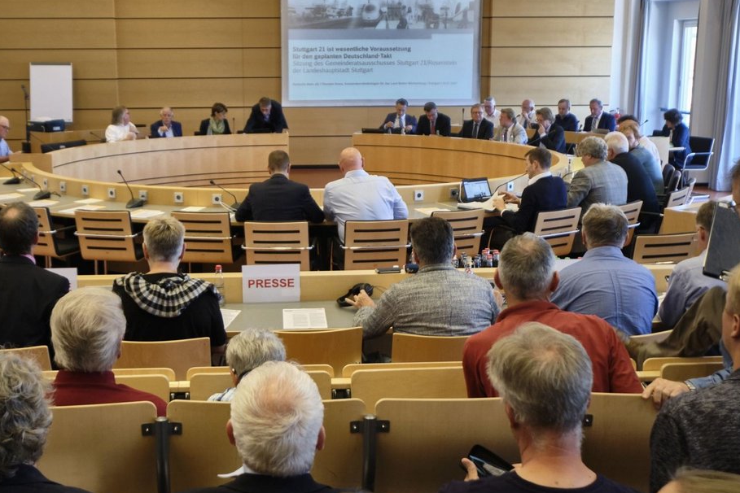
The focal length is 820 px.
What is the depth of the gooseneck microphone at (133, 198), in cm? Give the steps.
Edge pixels: (116, 171), (144, 205)
Physical size across the line of sight ≈ 38.1 cm
Apparent size = √((144 − 116)² + (205 − 171)²) = 44 px
Distance = focal length × physical size / apparent size = 820 × 38.1 / 44 = 710.0 cm
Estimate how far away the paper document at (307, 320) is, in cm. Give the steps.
Edge pixels: (282, 319), (326, 318)
Physical size across the line of sight ≈ 21.1 cm
Apparent size = √((326 − 282)² + (319 − 318)²) = 44 px
Distance = focal length × physical size / apparent size = 820 × 21.1 / 44 = 393.2 cm
